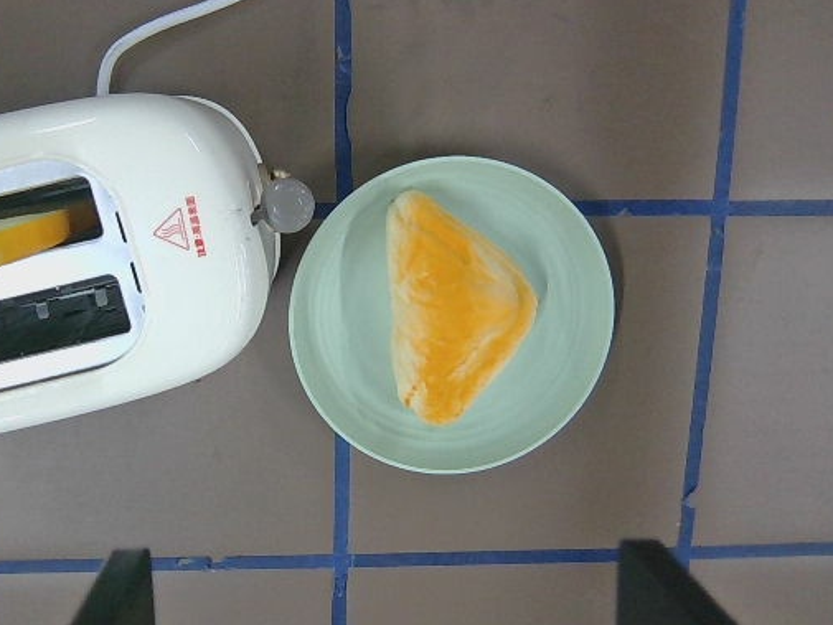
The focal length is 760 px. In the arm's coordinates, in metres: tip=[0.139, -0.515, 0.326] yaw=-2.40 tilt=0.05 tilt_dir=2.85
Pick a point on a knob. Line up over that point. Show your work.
Knob: pixel (289, 210)
Spot straight below the gripper: (330, 307)
Gap right in the image: about -0.021 m
Gap up in the image: about 0.067 m
Image right, in the arm's axes = (cos(yaw), sin(yaw)) = (cos(-2.40), sin(-2.40)) = (-0.737, -0.675)
Image up, in the arm's axes = (-sin(yaw), cos(yaw)) = (0.675, -0.737)
Move = gap right * image right + gap up * image up = -0.021 * (-0.737, -0.675) + 0.067 * (0.675, -0.737) = (0.061, -0.035) m
Goal = tip + move = (0.139, -0.515) + (0.061, -0.035) = (0.200, -0.550) m
Distance to move = sqrt(0.061^2 + (-0.035)^2) = 0.070 m
Lined up before the move (within 0.02 m)? 0.070 >= 0.02, so no
